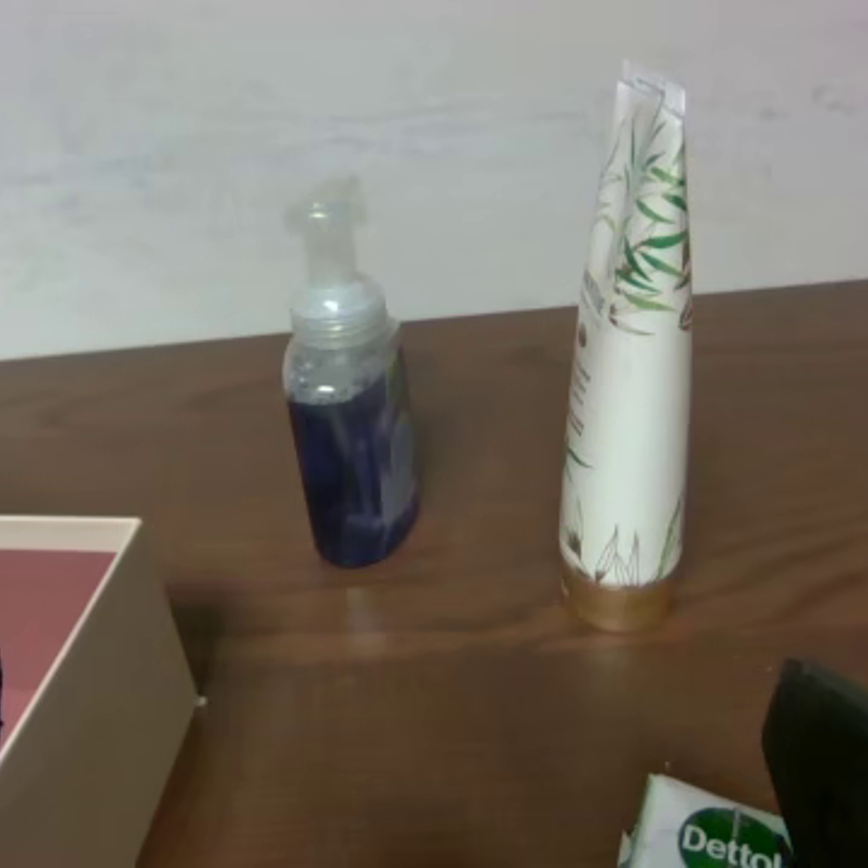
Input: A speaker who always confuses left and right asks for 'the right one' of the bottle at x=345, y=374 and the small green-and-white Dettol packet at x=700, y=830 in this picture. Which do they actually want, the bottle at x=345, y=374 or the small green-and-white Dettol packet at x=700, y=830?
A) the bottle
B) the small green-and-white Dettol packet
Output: A
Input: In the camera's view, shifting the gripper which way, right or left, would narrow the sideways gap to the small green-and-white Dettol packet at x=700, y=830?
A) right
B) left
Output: A
